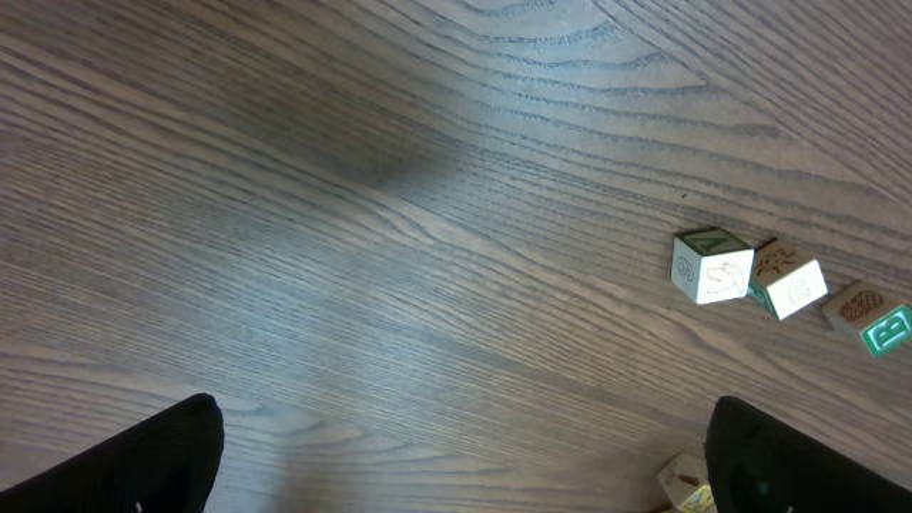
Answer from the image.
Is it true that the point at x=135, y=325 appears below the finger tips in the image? no
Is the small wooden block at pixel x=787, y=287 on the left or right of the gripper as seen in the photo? right
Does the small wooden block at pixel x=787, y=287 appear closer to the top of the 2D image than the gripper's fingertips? yes
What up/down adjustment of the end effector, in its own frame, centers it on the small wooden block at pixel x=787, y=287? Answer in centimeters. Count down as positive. 5.7
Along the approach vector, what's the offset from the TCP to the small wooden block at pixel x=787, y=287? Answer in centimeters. 15.6
